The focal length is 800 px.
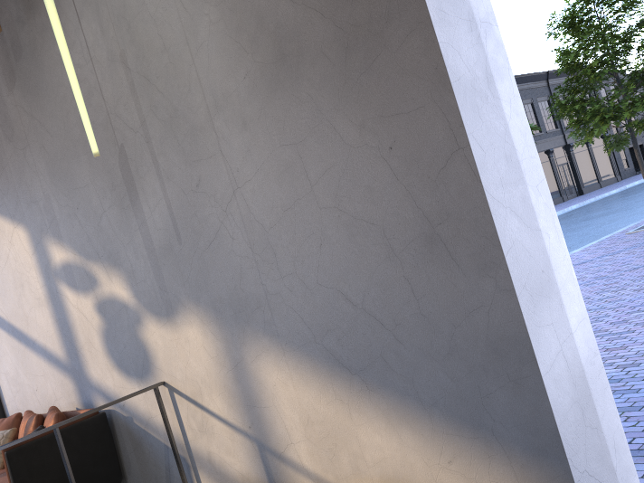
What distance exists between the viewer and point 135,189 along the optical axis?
5329mm

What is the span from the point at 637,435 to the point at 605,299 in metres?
6.24

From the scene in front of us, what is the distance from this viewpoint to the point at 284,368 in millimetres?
4632

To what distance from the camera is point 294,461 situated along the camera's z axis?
476 cm

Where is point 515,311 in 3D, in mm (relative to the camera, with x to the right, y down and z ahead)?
(825, 300, 3449)

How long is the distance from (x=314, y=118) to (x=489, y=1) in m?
1.00

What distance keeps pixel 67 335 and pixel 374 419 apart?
3313mm

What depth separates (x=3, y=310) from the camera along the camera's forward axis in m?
7.35

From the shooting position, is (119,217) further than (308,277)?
Yes

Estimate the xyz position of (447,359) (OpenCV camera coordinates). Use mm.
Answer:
(586, 553, 3769)

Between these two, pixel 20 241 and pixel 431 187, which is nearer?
pixel 431 187

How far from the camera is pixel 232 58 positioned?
4361 millimetres

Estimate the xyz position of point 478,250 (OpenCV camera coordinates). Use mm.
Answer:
(680, 42, 3515)

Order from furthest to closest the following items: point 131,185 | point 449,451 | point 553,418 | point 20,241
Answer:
point 20,241 → point 131,185 → point 449,451 → point 553,418

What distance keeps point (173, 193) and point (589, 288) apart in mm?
9929

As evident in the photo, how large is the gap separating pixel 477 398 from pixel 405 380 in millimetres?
415

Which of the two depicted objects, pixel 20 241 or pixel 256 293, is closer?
pixel 256 293

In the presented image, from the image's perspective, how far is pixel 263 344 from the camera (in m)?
4.72

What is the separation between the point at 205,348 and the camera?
16.9ft

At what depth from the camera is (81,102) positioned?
4.56 meters

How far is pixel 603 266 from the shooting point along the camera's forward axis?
15.5m

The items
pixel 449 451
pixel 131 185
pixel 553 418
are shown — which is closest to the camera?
pixel 553 418

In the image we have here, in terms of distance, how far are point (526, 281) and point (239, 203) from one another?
1795 mm
